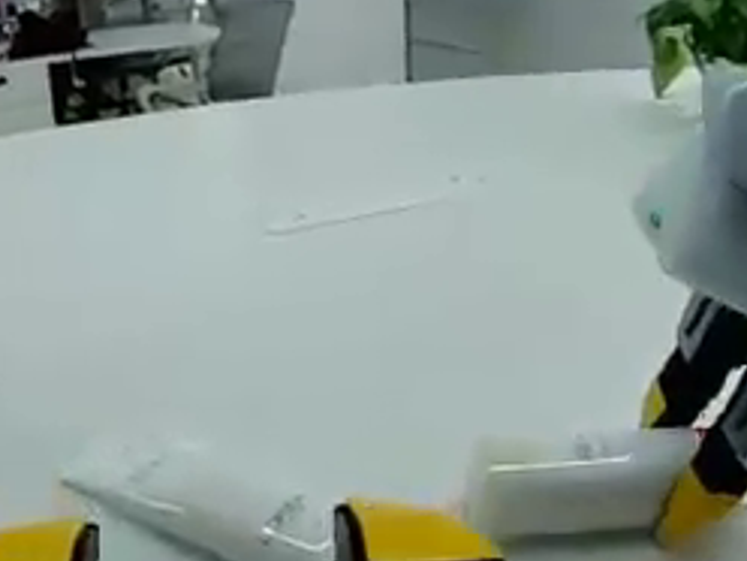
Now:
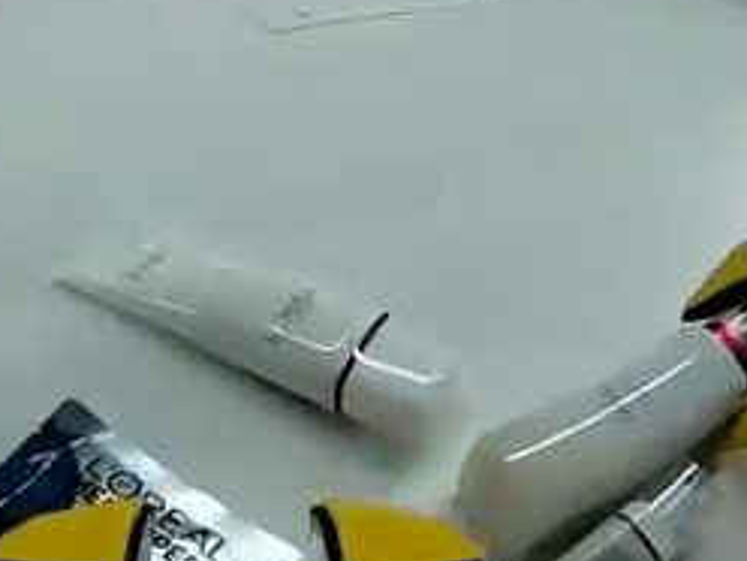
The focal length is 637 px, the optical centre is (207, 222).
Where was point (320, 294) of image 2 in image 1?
[310, 498]
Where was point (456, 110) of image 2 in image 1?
[445, 307]
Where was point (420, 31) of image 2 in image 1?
[411, 227]
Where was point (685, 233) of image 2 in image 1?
hidden
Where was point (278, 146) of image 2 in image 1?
[274, 351]
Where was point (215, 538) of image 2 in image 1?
out of view
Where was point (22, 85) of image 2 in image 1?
[30, 282]
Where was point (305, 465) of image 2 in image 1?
out of view
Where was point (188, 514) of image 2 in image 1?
out of view
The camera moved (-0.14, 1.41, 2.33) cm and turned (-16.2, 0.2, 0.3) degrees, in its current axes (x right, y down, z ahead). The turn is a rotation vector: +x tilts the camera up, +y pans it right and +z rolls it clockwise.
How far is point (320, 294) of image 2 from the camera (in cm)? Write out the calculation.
Match in image 1: (310, 498)
Lens distortion: too large to triangulate
Depth ≈ 25.2 cm
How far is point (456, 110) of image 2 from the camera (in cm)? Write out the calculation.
Match in image 1: (445, 307)
Lens distortion: too large to triangulate
Depth ≈ 41.3 cm
